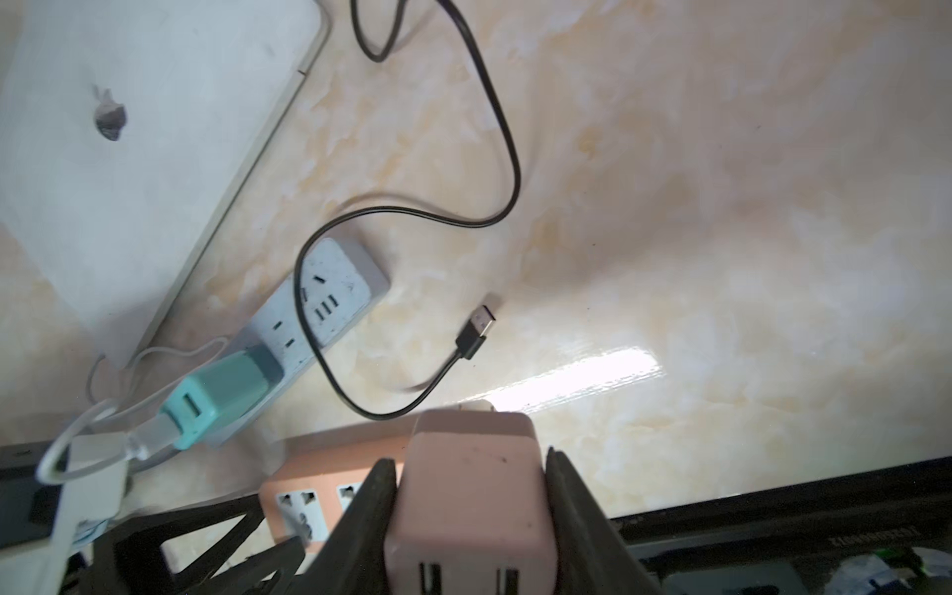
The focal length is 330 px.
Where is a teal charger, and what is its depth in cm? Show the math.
Pixel: (223, 389)
Edges: (204, 366), (235, 420)
Apparent size = sqrt((235 - 204)^2 + (420 - 366)^2) = 62 px
True size: about 3.2 cm
Distance = focal length * true size / apparent size = 330 * 3.2 / 62 = 17.0 cm
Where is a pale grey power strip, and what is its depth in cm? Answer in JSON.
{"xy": [345, 283], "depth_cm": 19.5}
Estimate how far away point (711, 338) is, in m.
0.175
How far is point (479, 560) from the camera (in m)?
0.071
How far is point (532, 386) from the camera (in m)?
0.202
